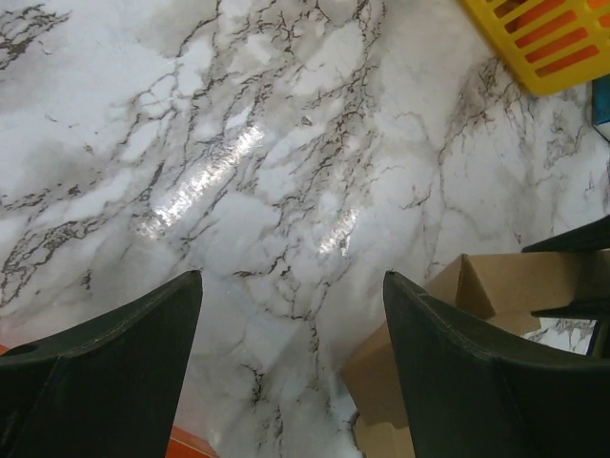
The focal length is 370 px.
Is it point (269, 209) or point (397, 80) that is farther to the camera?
point (397, 80)

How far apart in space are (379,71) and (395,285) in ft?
0.535

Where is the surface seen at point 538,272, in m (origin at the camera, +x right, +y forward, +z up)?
(0.095, 0.152, -0.016)

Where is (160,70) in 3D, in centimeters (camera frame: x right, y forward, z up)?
(-6.9, 17.4, 7.7)

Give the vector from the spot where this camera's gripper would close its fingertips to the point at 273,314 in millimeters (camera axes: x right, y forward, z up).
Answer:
(-10, 28, -19)

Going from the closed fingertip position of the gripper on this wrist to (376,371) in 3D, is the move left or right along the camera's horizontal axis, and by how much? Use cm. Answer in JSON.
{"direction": "right", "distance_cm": 3.6}

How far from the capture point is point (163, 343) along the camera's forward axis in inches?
4.39

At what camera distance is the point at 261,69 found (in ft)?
0.654

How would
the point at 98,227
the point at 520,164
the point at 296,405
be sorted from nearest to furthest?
the point at 98,227, the point at 296,405, the point at 520,164

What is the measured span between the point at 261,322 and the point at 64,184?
0.100 meters

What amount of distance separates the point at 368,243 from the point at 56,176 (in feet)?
0.495

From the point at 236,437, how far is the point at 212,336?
4.4 cm

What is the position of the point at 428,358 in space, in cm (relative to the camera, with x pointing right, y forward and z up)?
(3.2, 9.8, -3.3)

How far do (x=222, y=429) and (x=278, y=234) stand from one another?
3.56 inches

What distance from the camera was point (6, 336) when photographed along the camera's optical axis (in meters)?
0.130

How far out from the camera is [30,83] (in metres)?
0.148

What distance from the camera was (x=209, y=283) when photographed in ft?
0.545

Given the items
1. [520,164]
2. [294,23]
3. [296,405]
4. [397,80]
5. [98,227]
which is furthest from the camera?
[520,164]

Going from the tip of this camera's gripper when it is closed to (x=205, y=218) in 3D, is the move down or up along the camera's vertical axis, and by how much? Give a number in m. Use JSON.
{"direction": "up", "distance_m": 0.025}

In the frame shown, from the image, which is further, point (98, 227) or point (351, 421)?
point (351, 421)

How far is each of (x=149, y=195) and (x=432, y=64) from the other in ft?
0.711

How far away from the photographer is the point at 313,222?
19.6 cm

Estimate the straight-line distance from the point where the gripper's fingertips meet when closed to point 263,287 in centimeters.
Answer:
3.3

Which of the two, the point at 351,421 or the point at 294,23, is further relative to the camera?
the point at 294,23

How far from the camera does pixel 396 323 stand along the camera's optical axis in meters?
0.132

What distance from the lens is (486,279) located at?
13.7 centimetres

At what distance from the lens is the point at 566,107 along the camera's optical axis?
34.5 cm
